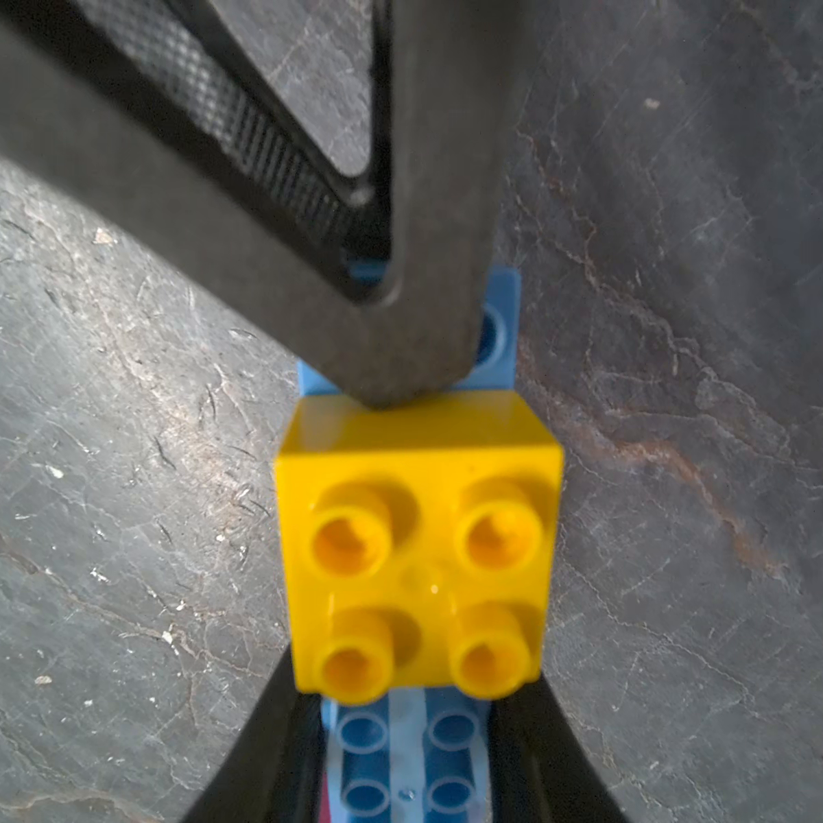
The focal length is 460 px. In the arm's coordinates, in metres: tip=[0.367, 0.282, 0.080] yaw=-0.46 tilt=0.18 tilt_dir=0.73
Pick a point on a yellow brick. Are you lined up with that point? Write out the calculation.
Yellow brick: at (420, 490)
Where the gripper would land: (396, 662)
Gap right in the picture ≈ 0.000 m
Gap up in the picture ≈ 0.051 m
Picture right, in the arm's axes = (cos(yaw), sin(yaw)) = (cos(-0.46), sin(-0.46)) = (0.896, -0.444)
Picture up, in the arm's axes = (-sin(yaw), cos(yaw)) = (0.444, 0.896)
Move = gap right × picture right + gap up × picture up = 0.000 × (0.896, -0.444) + 0.051 × (0.444, 0.896) = (0.023, 0.046) m
Goal = tip + move = (0.367, 0.282) + (0.023, 0.046) = (0.390, 0.328) m
Distance to move = √(0.023² + 0.046²) = 0.051 m
Lined up (within 0.02 m)? 0.051 ≥ 0.02, so no
